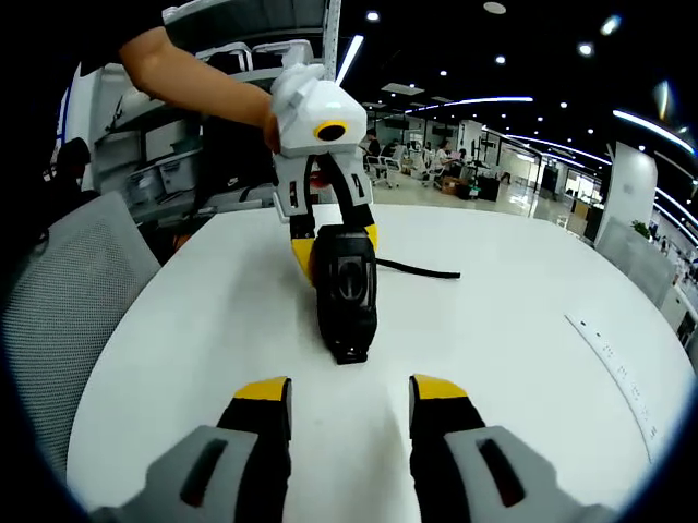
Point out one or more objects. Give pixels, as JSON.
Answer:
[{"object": "grey mesh office chair", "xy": [55, 295]}]

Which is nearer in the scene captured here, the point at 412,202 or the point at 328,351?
the point at 328,351

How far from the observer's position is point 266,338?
186mm

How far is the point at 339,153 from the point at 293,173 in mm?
49

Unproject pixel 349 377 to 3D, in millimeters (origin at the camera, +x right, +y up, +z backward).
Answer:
(-3, -81, -159)

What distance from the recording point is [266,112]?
19.5cm

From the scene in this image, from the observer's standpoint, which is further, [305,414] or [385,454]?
[305,414]

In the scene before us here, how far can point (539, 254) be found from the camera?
14.74 inches

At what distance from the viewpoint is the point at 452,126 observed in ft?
15.862

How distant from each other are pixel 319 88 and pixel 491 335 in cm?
27.2

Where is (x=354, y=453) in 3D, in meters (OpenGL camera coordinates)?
(0.001, -0.113, -0.109)

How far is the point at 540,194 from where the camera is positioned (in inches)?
164.12

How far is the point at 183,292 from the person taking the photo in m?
0.227

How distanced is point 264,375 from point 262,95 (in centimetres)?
28.0

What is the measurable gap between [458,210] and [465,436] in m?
0.616

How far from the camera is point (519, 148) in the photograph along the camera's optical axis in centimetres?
425.3

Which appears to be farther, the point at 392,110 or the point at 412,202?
the point at 392,110

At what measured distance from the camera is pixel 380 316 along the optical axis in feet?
0.718
